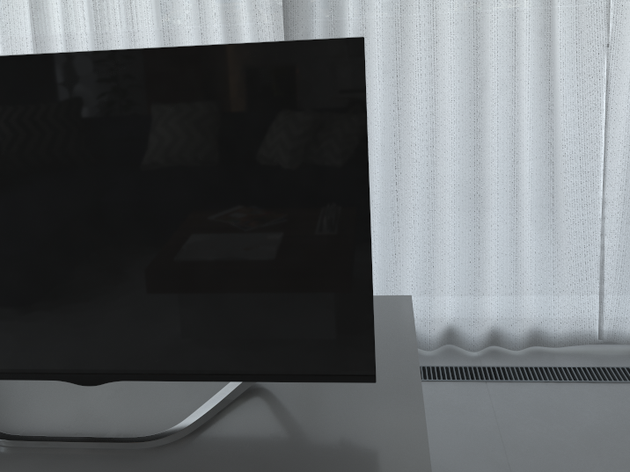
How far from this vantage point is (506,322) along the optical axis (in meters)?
3.00

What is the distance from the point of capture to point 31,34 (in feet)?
9.36

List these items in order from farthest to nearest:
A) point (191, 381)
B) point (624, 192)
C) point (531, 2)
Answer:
1. point (624, 192)
2. point (531, 2)
3. point (191, 381)

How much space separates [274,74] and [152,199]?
0.36 m

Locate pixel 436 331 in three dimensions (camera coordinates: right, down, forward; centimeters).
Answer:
(46, 36, 302)

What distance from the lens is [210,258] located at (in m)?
1.58

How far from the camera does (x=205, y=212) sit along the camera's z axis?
61.0 inches

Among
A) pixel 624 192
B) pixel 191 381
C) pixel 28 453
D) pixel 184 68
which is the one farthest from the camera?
pixel 624 192

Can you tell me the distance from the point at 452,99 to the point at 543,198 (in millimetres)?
477

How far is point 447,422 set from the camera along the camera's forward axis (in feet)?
8.48

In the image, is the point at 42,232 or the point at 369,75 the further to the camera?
the point at 369,75

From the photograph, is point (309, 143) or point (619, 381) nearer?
point (309, 143)

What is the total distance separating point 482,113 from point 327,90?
1402mm

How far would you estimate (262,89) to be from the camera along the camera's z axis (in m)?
1.46

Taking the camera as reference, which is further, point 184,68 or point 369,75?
point 369,75

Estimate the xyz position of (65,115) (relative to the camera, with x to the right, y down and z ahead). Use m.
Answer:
(-0.50, -0.24, 1.51)

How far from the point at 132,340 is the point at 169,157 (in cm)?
41

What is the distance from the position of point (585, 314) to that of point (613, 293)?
0.42ft

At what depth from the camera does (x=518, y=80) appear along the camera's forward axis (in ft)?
8.87

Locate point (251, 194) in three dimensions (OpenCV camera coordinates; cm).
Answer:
(-13, -8, 153)

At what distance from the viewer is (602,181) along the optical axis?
280cm

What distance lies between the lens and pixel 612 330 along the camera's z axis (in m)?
2.98

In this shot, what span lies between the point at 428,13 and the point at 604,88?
25.8 inches
